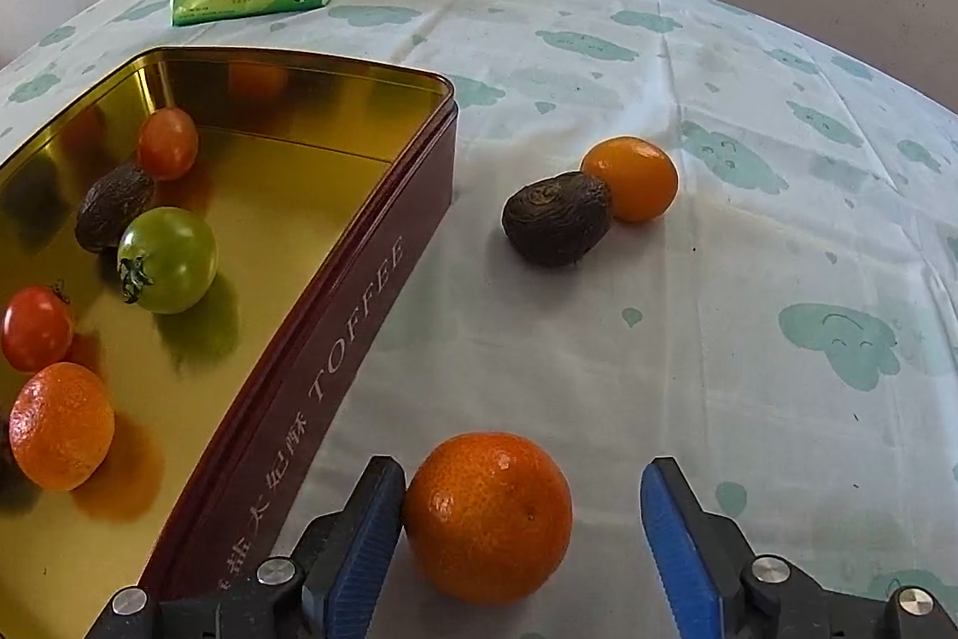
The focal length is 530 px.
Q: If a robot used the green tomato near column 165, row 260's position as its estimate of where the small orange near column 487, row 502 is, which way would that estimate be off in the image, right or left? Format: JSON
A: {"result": "left"}
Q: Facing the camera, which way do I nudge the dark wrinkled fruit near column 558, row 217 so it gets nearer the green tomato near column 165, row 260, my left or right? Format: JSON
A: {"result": "right"}
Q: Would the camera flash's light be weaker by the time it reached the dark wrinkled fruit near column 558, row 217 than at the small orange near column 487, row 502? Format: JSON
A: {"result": "yes"}
